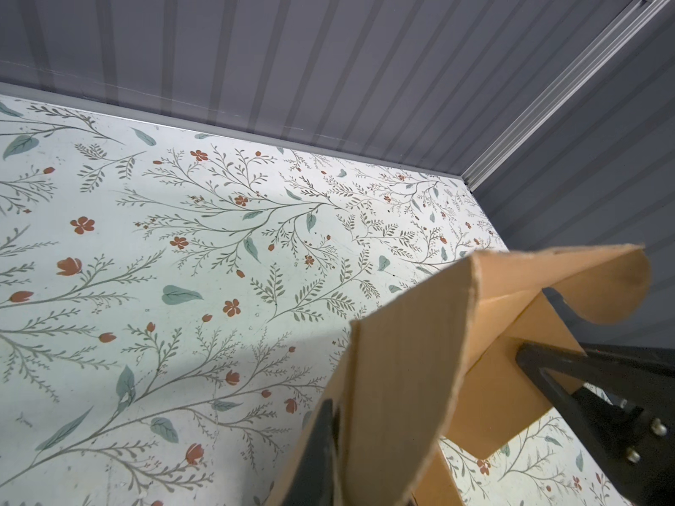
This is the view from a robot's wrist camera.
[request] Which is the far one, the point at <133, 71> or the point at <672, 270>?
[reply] the point at <672, 270>
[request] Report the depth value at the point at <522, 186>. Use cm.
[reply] 67.6 centimetres
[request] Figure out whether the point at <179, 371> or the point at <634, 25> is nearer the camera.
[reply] the point at <179, 371>
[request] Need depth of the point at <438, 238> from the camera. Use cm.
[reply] 51.2 centimetres
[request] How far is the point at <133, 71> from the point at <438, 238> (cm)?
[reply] 49.2 centimetres
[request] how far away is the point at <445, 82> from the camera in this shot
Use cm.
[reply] 50.4 centimetres
